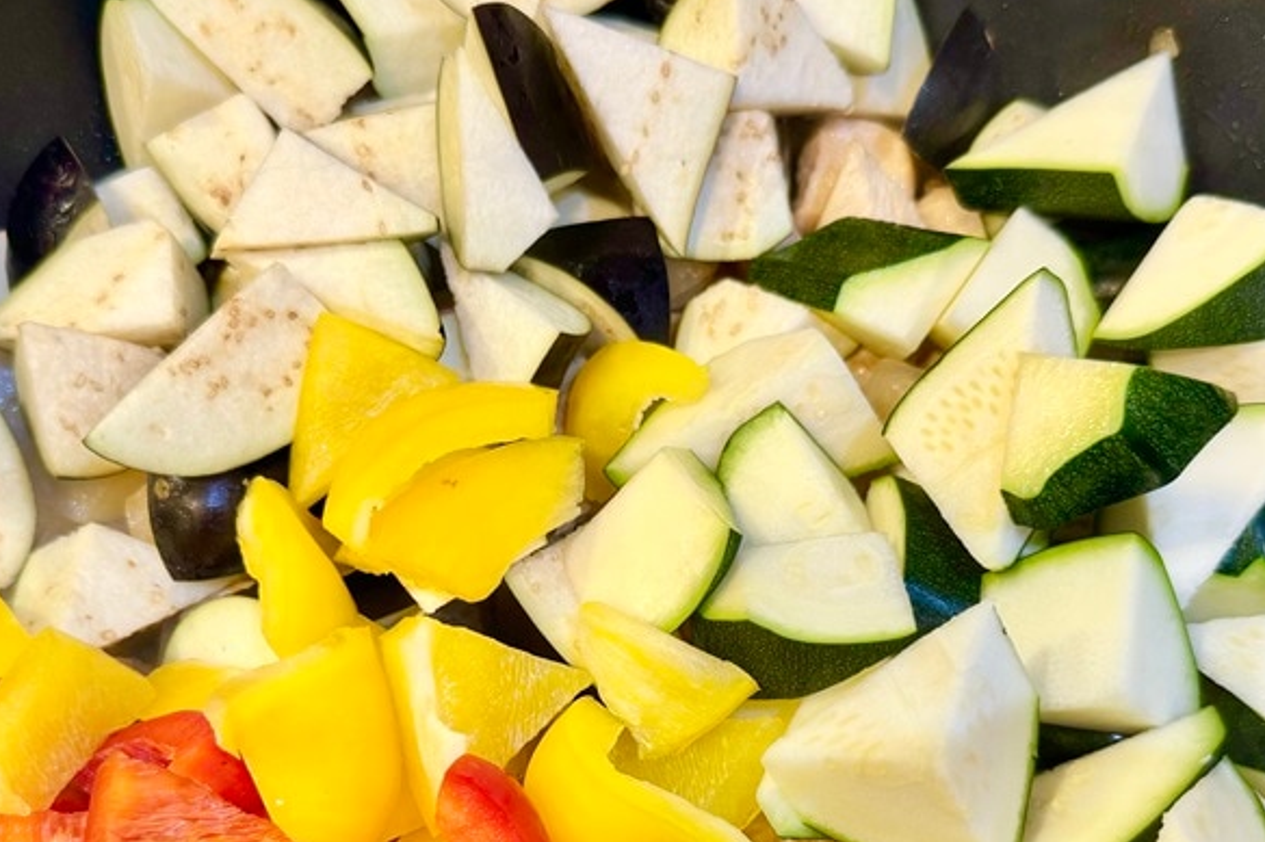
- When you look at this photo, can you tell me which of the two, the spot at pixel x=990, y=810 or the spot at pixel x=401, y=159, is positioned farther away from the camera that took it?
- the spot at pixel x=401, y=159
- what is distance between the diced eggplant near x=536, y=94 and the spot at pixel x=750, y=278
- 1.8 inches
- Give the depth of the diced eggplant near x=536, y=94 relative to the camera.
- 10.5 inches
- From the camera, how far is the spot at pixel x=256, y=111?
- 11.0 inches
